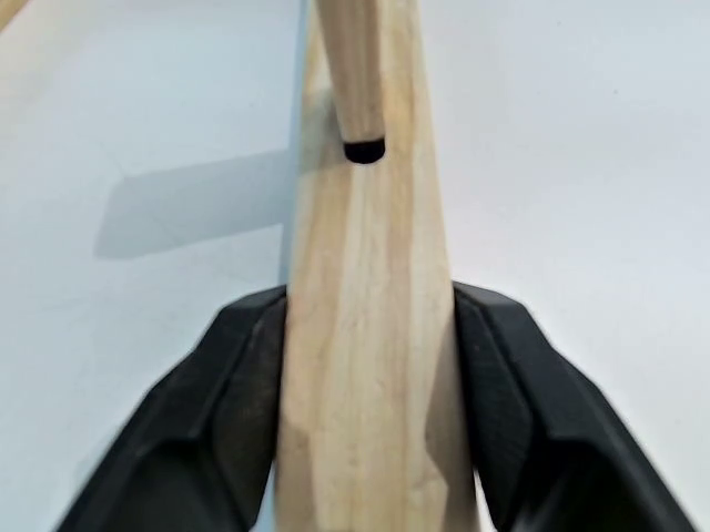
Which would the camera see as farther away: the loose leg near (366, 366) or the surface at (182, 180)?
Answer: surface at (182, 180)
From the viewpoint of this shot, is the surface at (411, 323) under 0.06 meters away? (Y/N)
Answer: N
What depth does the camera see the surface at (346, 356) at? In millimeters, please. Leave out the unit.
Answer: 78
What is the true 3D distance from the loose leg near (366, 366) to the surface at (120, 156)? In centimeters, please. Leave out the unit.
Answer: 11.5
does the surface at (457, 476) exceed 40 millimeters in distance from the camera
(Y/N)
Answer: Y
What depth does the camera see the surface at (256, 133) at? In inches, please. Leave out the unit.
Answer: 4.7
